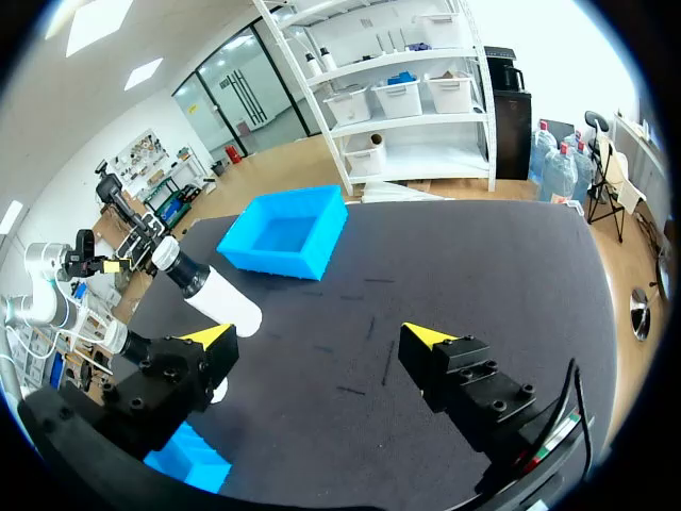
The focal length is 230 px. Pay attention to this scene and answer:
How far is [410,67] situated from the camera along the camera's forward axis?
1.107 meters

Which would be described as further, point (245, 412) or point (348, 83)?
point (348, 83)

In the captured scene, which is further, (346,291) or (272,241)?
(272,241)

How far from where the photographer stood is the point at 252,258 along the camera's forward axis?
391mm

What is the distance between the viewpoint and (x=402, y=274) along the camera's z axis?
0.315 meters

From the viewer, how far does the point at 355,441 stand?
185 millimetres

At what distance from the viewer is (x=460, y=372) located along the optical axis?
0.057 metres

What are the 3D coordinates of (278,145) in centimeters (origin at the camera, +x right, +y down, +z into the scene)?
(-92.9, -193.2, 379.7)

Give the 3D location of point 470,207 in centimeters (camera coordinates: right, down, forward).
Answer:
(25.4, -7.5, 33.9)

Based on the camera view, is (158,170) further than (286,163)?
Yes

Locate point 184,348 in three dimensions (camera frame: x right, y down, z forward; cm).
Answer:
(-5.3, 3.7, 6.5)

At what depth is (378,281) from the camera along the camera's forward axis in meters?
0.323

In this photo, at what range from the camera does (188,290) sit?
252 millimetres

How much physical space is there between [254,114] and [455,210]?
411.3 centimetres

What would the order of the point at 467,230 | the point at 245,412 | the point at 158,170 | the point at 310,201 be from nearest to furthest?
the point at 245,412
the point at 467,230
the point at 310,201
the point at 158,170

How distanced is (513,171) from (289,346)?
5.564ft

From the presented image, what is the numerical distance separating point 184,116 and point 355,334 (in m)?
5.498

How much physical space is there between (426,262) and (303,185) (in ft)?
7.106

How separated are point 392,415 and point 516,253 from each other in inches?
11.07

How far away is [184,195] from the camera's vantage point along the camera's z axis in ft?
11.842

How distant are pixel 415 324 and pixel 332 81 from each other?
1.816 m

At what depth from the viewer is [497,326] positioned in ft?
0.677

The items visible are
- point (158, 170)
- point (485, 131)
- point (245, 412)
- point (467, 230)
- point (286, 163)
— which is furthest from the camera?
point (158, 170)
